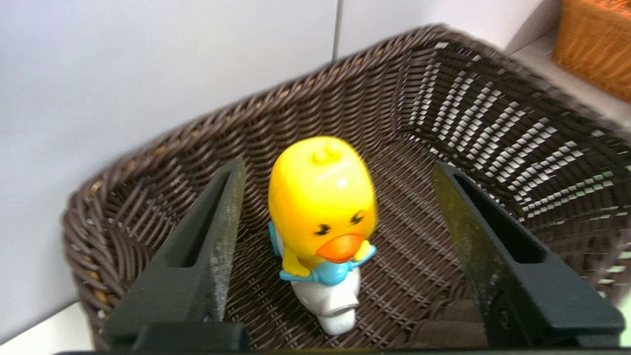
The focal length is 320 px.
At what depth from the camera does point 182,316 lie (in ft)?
0.22

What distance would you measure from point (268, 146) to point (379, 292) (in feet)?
0.42

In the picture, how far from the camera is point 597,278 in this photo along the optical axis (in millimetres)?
147

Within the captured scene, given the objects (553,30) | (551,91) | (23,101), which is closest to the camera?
(23,101)

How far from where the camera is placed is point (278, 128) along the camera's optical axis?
213 mm

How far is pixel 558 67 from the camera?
1.362ft

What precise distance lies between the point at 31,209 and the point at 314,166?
149 millimetres

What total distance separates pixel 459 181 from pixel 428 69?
0.18 meters

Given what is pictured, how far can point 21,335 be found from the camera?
0.698ft

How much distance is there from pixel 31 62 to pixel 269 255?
172mm

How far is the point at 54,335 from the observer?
213 millimetres

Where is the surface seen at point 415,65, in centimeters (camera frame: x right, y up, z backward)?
(8.3, 9.4, -26.2)

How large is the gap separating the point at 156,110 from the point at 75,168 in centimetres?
5.0

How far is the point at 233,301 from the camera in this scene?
0.714 feet

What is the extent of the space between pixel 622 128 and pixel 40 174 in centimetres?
33.5

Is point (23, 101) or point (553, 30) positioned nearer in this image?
point (23, 101)

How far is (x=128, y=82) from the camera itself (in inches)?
5.89

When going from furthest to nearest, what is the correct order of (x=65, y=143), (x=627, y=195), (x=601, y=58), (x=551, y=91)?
(x=601, y=58), (x=551, y=91), (x=627, y=195), (x=65, y=143)

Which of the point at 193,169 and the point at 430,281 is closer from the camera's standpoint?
the point at 193,169

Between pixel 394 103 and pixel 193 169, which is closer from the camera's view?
pixel 193 169

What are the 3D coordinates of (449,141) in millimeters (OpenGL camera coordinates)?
(121, 34, -286)

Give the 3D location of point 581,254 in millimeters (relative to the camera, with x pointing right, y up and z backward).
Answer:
(142, -40, -168)

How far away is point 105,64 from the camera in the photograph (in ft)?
0.45
